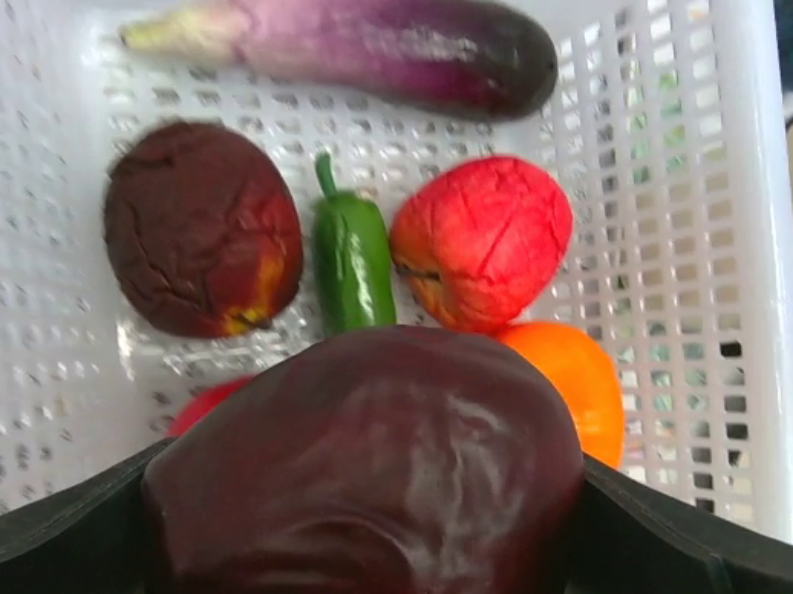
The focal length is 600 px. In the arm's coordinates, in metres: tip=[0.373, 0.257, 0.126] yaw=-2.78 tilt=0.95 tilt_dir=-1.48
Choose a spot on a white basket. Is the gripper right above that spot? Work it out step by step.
White basket: pixel (23, 378)
Where the gripper would land: (360, 451)
Error right in the image ≈ -0.081 m
Error up in the image ≈ 0.018 m
Image right, in the arm's axes = (cos(yaw), sin(yaw)) = (cos(-2.78), sin(-2.78)) = (-0.935, -0.354)
Image up, in the arm's axes = (-sin(yaw), cos(yaw)) = (0.354, -0.935)
Move = error right × image right + error up × image up = -0.081 × (-0.935, -0.354) + 0.018 × (0.354, -0.935) = (0.082, 0.012) m
Target = tip + move = (0.373, 0.257) + (0.082, 0.012) = (0.455, 0.269) m
Distance to move = √(0.082² + 0.012²) = 0.083 m
Lined up (within 0.02 m)? 0.083 ≥ 0.02, so no
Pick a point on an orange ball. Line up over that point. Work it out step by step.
Orange ball: pixel (571, 360)
Where the gripper would land: (360, 451)
Error right in the image ≈ 0.104 m
Error up in the image ≈ 0.028 m
Image right, in the arm's axes = (cos(yaw), sin(yaw)) = (cos(-2.78), sin(-2.78)) = (-0.935, -0.354)
Image up, in the arm's axes = (-sin(yaw), cos(yaw)) = (0.354, -0.935)
Move = error right × image right + error up × image up = 0.104 × (-0.935, -0.354) + 0.028 × (0.354, -0.935) = (-0.087, -0.063) m
Target = tip + move = (0.373, 0.257) + (-0.087, -0.063) = (0.286, 0.194) m
Distance to move = √((-0.087)² + (-0.063)²) = 0.107 m
Lined up already (within 0.02 m)? 0.107 ≥ 0.02, so no
